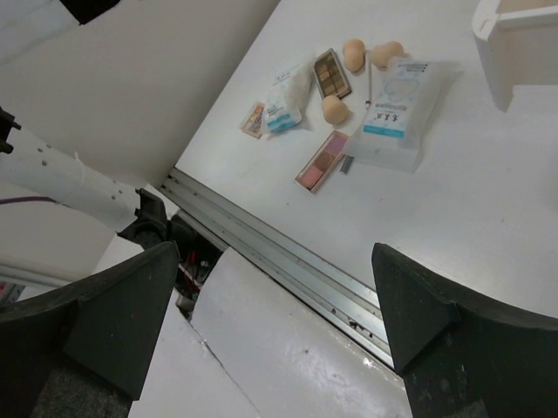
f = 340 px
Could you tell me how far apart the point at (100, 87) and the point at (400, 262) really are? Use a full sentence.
The vector from the point at (100, 87) to the point at (400, 262) has a length of 810 mm.

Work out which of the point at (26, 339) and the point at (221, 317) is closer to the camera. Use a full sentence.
Of the point at (26, 339) and the point at (221, 317), the camera is closer to the point at (26, 339).

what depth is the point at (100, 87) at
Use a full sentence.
From where the picture was taken, the point at (100, 87) is about 735 mm away.

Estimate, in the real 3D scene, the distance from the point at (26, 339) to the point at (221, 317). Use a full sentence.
The distance from the point at (26, 339) to the point at (221, 317) is 503 mm.

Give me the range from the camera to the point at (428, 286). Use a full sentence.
The point at (428, 286) lies at roughly 93 mm from the camera.

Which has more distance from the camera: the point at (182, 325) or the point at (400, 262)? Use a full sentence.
Given the point at (400, 262) and the point at (182, 325), the farther one from the lens is the point at (182, 325).

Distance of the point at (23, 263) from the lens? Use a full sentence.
Seen from the camera, the point at (23, 263) lies at a depth of 735 mm.

